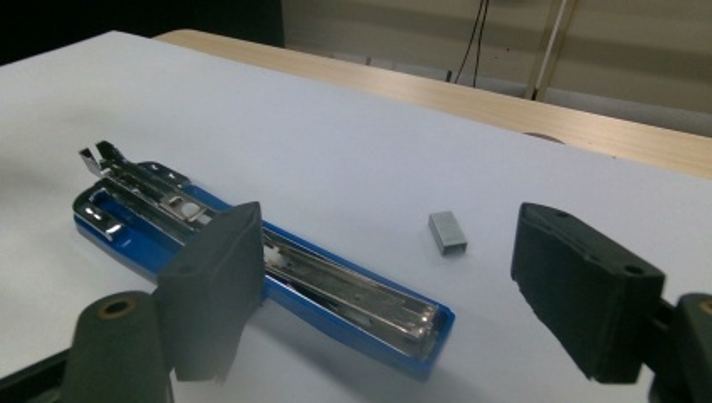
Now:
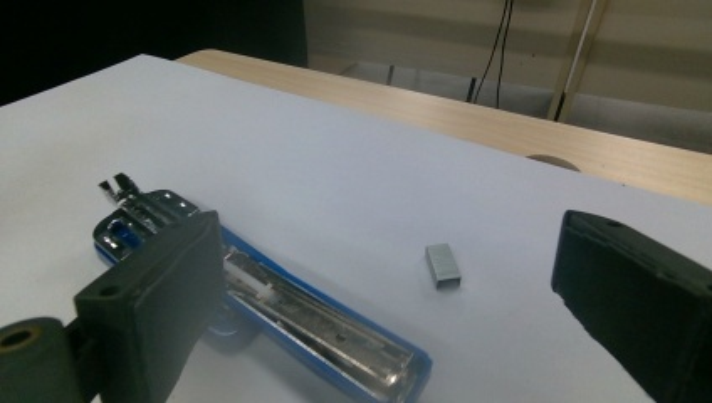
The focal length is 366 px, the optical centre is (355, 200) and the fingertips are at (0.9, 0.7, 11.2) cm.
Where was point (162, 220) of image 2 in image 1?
[152, 190]
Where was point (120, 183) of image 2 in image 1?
[102, 152]
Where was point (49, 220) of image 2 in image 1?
[19, 194]
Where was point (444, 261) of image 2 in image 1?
[449, 228]
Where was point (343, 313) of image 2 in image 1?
[359, 273]
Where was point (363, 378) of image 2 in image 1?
[387, 335]
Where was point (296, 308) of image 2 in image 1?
[307, 269]
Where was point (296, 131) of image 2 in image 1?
[285, 106]
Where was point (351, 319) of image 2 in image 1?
[368, 279]
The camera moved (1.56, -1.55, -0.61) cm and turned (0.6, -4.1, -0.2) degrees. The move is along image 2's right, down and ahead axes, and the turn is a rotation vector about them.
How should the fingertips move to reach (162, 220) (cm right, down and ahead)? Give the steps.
Match in image 1: (152, 190)
Lens distortion: small
Without the rotation = (152, 190) rotated by (-0.6, 4.1, 0.2) degrees = (185, 193)
Disparity in y = 193 - 220 = -27 px
Pixels from centre = 193 - 200 = -7 px
Depth = (focal length · move down - pixels from centre · move ahead) / disparity = (366 · (-1.55) - (-7) · (-0.61)) / (-27) = (-567.3 - 4.27) / (-27) = -571.57 / (-27) = 21.2 cm
Right of the camera = (x - centre x) · depth / focal length = (162 - 355) · 21.2 / 366 = -11.2 cm
Down from the camera = (y - centre y) · depth / focal length = (220 - 200) · 21.2 / 366 = 1.2 cm
Offset = (right, down, depth) - fingertips = (-11.2, 1.2, 21.2) - (0.9, 0.7, 11.2) = (-12.1, 0.5, 10.0) cm
If I closed now, would that point be between the fingertips? no
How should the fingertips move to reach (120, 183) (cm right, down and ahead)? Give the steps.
Match in image 1: (102, 152)
Lens distortion: small
Without the rotation = (102, 152) rotated by (-0.6, 4.1, 0.2) degrees = (139, 157)
Disparity in y = 157 - 183 = -26 px
Pixels from centre = 157 - 200 = -43 px
Depth = (focal length · move down - pixels from centre · move ahead) / disparity = (366 · (-1.55) - (-43) · (-0.61)) / (-26) = (-567.3 - 26.23) / (-26) = -593.53 / (-26) = 22.8 cm
Right of the camera ≈ -14.8 cm
Down from the camera ≈ -1.1 cm
Offset = (right, down, depth) - fingertips = (-14.8, -1.1, 22.8) - (0.9, 0.7, 11.2) = (-15.7, -1.8, 11.6) cm
If I closed now, would that point be between the fingertips? no
